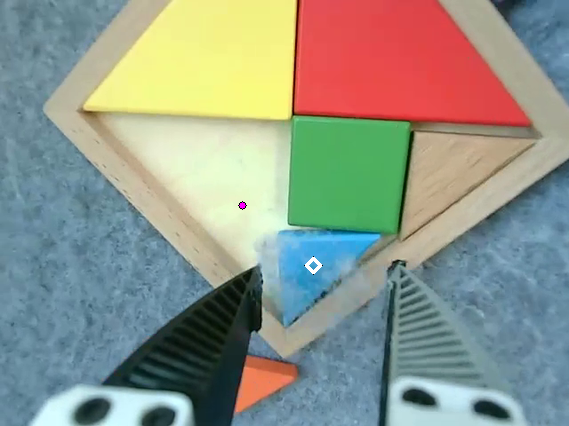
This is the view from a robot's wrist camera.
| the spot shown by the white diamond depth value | 5.0 in |
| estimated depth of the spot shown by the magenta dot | 5.5 in |
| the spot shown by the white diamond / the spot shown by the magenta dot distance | 1.3 in |
